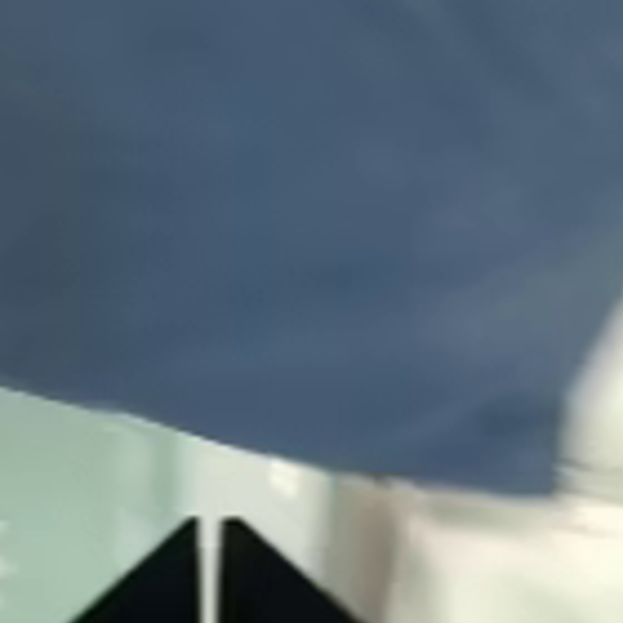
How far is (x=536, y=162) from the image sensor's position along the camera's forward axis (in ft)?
1.07

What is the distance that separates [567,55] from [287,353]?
128 mm

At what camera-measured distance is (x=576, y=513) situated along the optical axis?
1.260ft

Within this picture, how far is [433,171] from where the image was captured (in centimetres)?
32.8

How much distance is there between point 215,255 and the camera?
1.111 ft

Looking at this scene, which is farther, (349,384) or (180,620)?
(349,384)

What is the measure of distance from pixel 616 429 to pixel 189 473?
6.09 inches

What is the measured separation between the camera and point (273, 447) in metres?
0.36

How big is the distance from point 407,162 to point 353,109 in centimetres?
2.4

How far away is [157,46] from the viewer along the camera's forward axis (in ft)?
1.02

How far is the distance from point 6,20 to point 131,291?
0.10 meters

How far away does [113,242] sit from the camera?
1.108 feet

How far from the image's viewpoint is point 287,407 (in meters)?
0.36

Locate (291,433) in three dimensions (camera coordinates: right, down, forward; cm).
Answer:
(-0.7, 4.4, 36.2)

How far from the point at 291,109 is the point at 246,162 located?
22 mm

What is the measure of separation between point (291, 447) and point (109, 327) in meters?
0.08

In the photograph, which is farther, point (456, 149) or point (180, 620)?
point (456, 149)

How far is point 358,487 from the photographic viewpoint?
384 millimetres

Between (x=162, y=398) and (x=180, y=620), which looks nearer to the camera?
(x=180, y=620)

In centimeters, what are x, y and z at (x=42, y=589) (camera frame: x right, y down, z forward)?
(-11.1, 11.6, 41.1)

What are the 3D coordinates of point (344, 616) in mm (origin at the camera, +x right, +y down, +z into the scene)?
(5, 44, 147)
